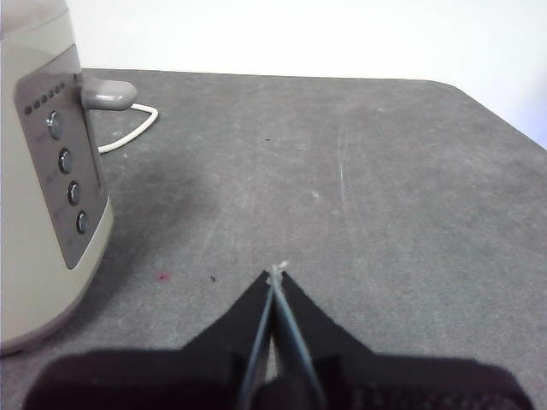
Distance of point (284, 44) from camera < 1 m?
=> Yep.
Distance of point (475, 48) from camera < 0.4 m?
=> Nope.
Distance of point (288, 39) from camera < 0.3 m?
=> Nope.
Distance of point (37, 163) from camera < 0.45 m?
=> Yep.
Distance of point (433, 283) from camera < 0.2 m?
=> Nope.
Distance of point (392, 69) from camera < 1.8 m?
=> Yep.
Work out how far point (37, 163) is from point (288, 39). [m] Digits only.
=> 0.599
